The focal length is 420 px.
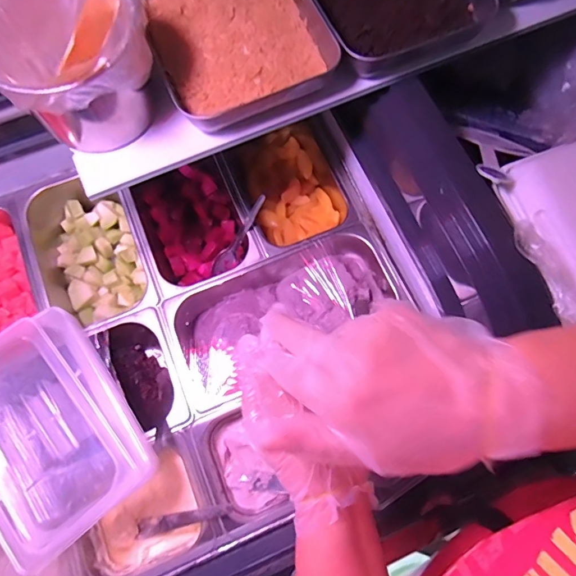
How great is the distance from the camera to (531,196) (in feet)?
1.547

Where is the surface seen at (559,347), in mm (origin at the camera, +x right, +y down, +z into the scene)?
(148, 32, 221)

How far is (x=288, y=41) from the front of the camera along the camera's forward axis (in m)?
0.507

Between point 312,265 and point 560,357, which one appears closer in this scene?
point 560,357

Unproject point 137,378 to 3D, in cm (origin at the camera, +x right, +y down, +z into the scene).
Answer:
(-22.8, 13.9, 64.0)

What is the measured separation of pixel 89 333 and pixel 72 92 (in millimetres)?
321

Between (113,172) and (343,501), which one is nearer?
(343,501)

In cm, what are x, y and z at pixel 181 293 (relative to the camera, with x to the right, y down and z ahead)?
(-15.6, 0.9, 62.1)

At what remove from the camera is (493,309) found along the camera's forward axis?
45.2 centimetres

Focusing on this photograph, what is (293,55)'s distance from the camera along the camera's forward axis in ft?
1.657

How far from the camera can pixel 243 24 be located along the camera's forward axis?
0.510 metres

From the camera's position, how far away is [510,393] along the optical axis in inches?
8.01

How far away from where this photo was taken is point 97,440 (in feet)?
1.628

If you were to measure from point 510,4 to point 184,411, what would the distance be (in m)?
0.672

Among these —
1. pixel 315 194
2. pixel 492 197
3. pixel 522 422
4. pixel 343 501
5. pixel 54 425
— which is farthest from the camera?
pixel 315 194

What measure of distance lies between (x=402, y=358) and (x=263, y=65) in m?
0.420

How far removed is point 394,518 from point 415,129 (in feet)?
1.531

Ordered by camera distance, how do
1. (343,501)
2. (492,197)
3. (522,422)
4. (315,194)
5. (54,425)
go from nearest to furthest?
(522,422) → (343,501) → (492,197) → (54,425) → (315,194)

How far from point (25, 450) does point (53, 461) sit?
0.041m

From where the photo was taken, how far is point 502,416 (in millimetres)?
203

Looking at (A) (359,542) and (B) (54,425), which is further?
(B) (54,425)

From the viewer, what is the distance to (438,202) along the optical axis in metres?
0.490

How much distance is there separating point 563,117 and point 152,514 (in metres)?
0.840
